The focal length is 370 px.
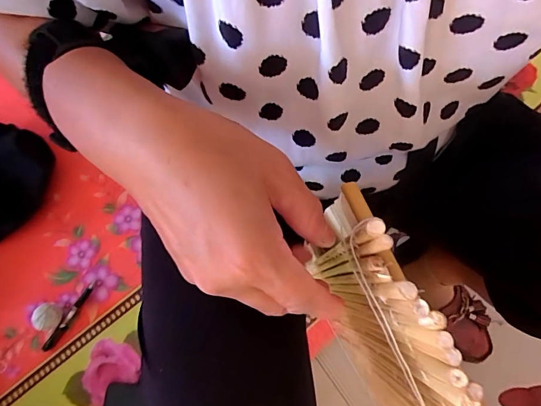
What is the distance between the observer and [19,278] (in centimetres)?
64.4

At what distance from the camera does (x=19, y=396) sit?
60.5cm

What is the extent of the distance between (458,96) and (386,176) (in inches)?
3.50

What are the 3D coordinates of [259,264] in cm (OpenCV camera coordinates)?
(-0.5, 2.7, 16.2)

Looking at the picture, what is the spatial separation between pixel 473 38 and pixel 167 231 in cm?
20.3

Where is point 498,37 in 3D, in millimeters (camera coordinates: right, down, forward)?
(131, -96, 216)

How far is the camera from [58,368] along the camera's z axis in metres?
0.62

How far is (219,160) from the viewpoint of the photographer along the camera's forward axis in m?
0.16

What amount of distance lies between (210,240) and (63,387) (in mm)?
621

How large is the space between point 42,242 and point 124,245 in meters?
0.15

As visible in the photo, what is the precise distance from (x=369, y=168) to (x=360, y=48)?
0.438ft

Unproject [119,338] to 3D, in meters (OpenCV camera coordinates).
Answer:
(-0.258, 0.233, 0.634)

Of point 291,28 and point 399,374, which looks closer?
point 291,28

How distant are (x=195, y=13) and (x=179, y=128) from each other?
0.07m

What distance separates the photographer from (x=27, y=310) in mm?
632

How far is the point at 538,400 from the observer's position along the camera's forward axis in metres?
0.24

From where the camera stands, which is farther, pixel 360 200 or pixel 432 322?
pixel 360 200

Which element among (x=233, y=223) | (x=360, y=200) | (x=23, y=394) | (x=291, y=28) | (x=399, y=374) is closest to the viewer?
(x=233, y=223)

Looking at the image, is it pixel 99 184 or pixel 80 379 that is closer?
pixel 80 379

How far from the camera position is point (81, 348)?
2.069 feet

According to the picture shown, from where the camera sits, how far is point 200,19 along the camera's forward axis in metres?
0.20

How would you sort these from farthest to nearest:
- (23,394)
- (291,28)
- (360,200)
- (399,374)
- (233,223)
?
(23,394) > (399,374) > (360,200) > (291,28) > (233,223)

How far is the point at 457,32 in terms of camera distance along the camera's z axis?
214 millimetres
